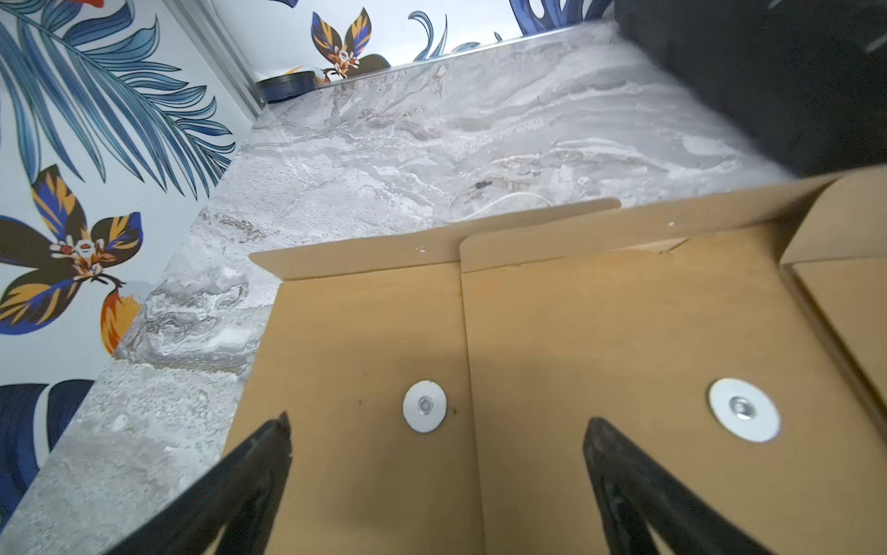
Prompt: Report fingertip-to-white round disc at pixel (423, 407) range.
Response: About 7.5 cm.

